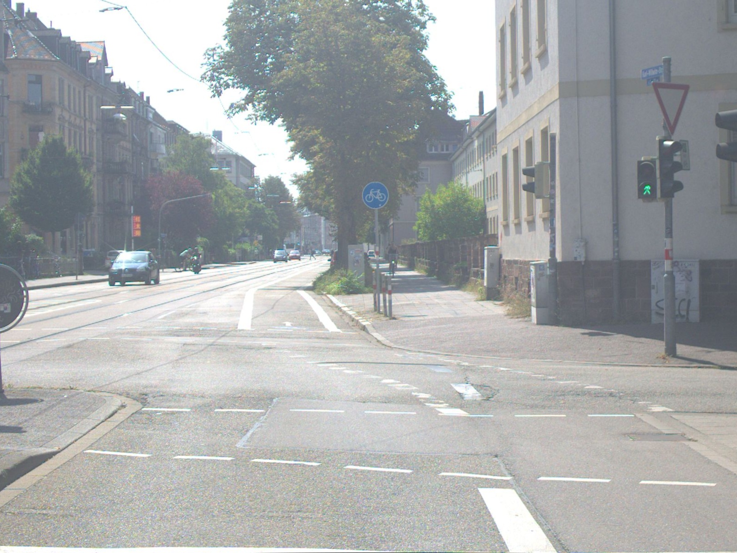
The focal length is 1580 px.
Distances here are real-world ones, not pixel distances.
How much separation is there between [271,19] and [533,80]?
3241 centimetres

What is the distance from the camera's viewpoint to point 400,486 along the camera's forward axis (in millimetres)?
10490

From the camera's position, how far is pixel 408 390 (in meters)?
16.9

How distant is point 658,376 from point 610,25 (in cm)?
960

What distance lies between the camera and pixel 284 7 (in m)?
63.7

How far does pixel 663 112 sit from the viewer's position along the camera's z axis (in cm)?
2636

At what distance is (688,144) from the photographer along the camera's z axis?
86.2 feet

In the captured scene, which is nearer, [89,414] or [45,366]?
[89,414]

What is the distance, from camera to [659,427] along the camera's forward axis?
13951 mm

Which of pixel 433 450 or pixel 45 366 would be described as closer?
pixel 433 450

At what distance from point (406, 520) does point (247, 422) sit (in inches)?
198

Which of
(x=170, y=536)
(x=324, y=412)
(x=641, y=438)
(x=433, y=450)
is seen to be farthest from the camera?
(x=324, y=412)

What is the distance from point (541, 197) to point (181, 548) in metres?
24.8

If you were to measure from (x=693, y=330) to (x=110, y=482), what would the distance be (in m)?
16.1

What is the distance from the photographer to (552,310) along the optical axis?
27.5 metres

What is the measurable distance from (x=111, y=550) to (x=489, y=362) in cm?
1375

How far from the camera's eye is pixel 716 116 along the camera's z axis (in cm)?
2605

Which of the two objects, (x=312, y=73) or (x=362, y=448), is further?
(x=312, y=73)

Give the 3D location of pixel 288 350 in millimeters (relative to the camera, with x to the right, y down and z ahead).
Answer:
(-1201, 1102, 23678)

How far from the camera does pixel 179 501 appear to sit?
965 centimetres

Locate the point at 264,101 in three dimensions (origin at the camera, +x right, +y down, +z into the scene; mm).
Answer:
(-4491, -7509, 68171)

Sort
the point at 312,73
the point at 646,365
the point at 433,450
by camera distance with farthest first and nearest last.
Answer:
1. the point at 312,73
2. the point at 646,365
3. the point at 433,450

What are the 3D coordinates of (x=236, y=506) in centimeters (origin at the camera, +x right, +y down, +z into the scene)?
(-78, 135, 938)
